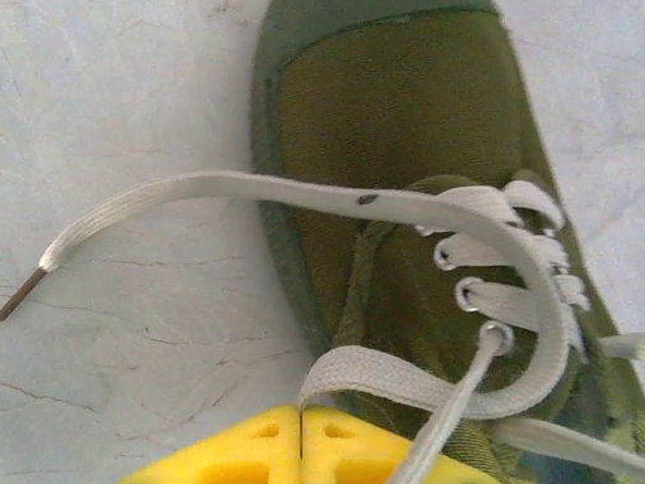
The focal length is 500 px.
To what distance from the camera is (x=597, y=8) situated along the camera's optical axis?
25.5 centimetres

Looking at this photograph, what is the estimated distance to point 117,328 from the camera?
0.459ft

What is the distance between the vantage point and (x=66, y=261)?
136mm

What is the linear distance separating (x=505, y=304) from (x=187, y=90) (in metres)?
0.115

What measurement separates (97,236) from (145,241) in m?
0.014

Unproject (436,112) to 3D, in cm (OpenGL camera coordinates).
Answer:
(3.0, 3.4, -13.3)

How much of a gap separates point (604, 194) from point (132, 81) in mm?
214

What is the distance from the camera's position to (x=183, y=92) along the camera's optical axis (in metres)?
0.156

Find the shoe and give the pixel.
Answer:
(407, 107)

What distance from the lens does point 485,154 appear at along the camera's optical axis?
130 mm

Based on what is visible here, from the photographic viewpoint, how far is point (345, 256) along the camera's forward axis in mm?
127

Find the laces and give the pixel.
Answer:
[281, 189]

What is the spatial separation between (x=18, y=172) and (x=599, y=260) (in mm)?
236

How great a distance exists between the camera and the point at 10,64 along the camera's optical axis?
0.444ft

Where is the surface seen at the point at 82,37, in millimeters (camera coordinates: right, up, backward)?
(-72, 62, -145)

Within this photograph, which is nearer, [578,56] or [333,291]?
[333,291]

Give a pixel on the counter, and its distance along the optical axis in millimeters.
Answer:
[92, 69], 145 millimeters

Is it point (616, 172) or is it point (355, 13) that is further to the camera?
point (616, 172)

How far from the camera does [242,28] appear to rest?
168mm

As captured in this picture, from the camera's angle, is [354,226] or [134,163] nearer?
[354,226]
